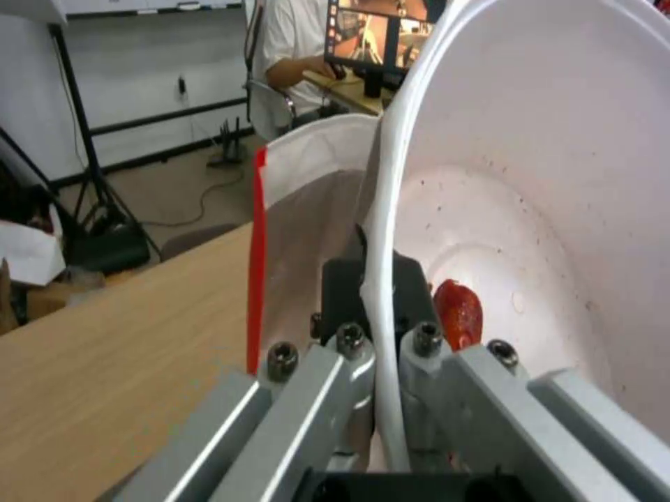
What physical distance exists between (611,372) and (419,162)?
0.160m

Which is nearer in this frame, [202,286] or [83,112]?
[202,286]

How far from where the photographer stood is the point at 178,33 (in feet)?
8.168

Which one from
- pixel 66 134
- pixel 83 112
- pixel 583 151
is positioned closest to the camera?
pixel 583 151

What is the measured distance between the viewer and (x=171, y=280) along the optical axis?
1.837 feet

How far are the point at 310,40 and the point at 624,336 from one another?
1789 mm

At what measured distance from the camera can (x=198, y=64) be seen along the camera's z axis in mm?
2662

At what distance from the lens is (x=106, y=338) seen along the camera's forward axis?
0.471 m

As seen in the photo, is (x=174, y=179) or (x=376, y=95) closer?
(x=376, y=95)

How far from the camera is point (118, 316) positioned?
50.0cm

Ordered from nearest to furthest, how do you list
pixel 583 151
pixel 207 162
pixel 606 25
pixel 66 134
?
pixel 606 25 < pixel 583 151 < pixel 66 134 < pixel 207 162

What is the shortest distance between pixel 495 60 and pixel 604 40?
5.6 centimetres

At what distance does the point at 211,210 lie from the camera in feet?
7.815

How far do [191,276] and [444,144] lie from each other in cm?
48.4

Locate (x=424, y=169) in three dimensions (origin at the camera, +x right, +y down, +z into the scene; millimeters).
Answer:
(56, -40, 213)

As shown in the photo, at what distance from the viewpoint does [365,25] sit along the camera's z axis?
1.133 metres

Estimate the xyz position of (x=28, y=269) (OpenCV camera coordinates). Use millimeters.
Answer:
(-1257, 51, 1361)

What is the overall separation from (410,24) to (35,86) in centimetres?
240.4

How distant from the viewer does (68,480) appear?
34.5 cm

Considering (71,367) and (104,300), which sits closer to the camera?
(71,367)

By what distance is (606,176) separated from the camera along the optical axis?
8.15 inches

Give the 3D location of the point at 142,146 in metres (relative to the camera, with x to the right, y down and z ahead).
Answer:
(-1.498, -0.623, 2.604)

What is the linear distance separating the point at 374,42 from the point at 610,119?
3.481 feet
